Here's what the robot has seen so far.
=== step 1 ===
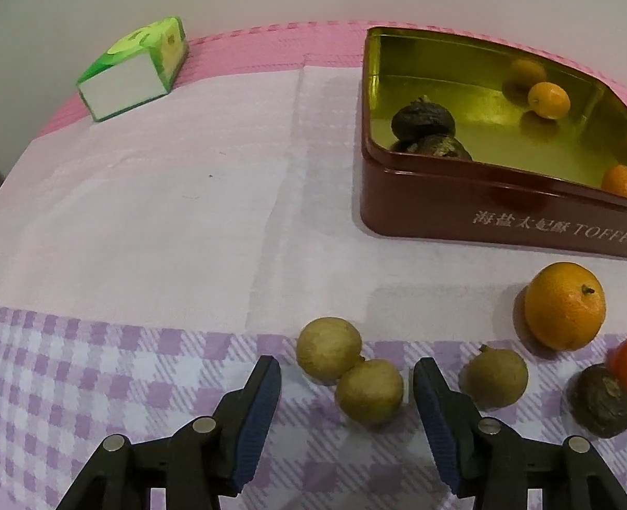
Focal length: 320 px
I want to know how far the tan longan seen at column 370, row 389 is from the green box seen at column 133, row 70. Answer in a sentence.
They're about 33.6 cm apart.
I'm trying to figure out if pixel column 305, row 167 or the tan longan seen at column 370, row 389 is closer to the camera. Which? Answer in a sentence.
That's the tan longan seen at column 370, row 389.
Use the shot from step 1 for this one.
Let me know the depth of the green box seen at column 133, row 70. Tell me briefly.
Somewhere near 24.0 cm.
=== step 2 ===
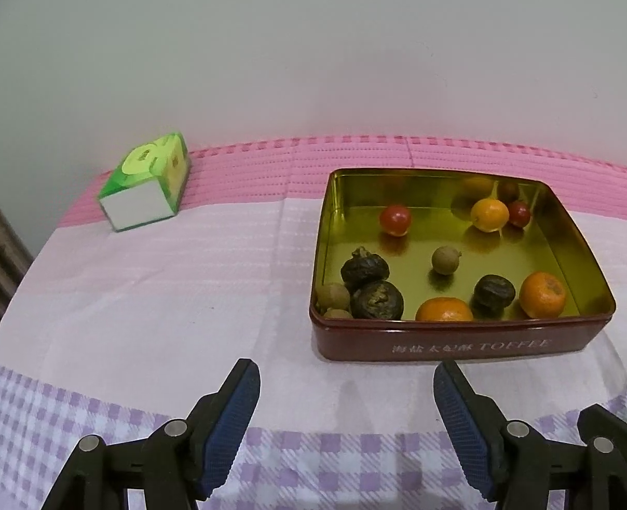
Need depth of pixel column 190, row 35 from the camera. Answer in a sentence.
Its depth is about 36.4 cm.
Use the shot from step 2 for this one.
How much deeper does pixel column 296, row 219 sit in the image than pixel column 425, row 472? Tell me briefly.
Roughly 18.0 cm.
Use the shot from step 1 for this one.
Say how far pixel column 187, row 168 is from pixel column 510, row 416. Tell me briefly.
Around 23.4 cm, point to point.
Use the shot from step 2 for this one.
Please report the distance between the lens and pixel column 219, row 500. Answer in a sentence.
It's 15.4 cm away.
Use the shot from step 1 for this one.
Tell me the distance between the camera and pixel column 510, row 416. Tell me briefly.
Close to 10.3 cm.
